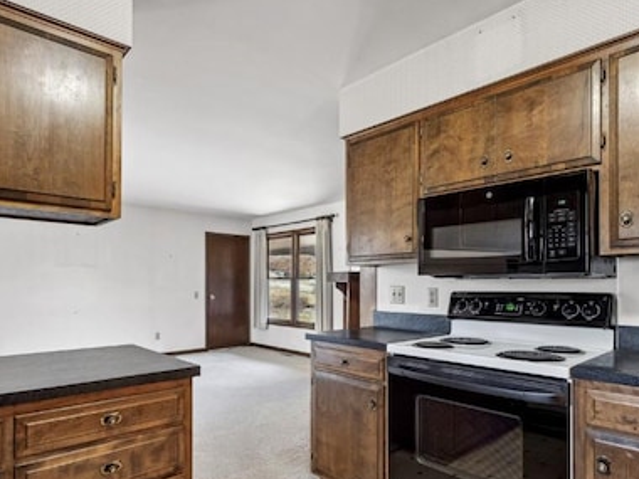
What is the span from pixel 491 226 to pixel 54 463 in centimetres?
196

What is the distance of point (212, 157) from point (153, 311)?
3.24m

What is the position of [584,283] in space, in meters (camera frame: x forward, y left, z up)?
(2.07, -1.23, -0.22)

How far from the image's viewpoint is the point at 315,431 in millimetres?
2495

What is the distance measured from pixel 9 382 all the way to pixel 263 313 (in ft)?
20.2

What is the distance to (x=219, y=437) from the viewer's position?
328 centimetres

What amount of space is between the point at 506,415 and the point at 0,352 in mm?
5689

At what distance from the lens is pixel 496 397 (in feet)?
5.45

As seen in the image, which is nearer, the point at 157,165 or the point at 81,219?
the point at 81,219

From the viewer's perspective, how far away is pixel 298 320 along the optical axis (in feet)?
23.0

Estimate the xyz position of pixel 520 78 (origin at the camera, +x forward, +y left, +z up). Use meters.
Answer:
(2.08, -0.90, 0.71)

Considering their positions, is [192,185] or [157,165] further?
[192,185]

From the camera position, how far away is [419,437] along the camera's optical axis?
194 centimetres

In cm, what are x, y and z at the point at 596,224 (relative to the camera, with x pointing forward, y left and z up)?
(184, -113, 5)

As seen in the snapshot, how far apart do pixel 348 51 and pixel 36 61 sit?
4.80ft

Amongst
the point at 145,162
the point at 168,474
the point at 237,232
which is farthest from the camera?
the point at 237,232

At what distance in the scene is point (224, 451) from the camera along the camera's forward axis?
302cm

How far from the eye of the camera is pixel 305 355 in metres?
6.70

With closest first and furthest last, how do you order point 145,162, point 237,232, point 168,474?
point 168,474, point 145,162, point 237,232

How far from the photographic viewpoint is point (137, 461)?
141 cm

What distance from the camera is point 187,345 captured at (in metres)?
6.80

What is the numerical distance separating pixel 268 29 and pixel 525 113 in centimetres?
126

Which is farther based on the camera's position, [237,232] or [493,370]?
[237,232]
